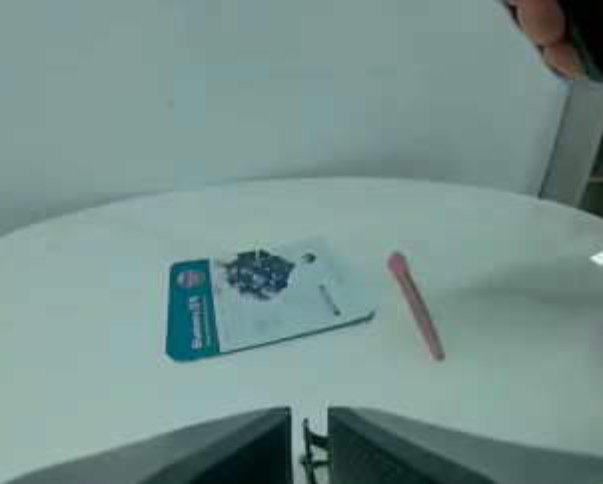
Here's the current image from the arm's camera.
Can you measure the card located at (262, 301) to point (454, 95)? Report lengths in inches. 22.7 in
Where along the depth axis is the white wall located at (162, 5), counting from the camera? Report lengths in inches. 12.6 in
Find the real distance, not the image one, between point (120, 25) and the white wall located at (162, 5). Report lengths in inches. 2.4 in
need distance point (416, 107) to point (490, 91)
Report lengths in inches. 8.6 in
